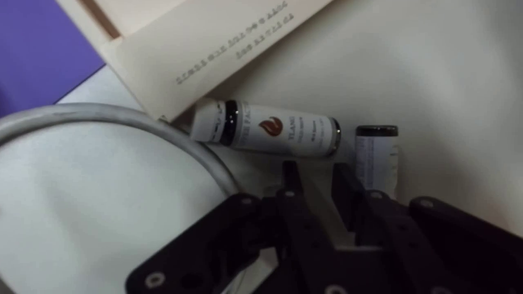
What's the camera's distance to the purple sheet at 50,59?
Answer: around 13 centimetres
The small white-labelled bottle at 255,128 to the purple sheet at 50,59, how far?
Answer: around 10 centimetres
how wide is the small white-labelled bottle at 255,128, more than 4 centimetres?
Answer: no
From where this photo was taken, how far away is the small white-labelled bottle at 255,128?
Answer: around 15 centimetres
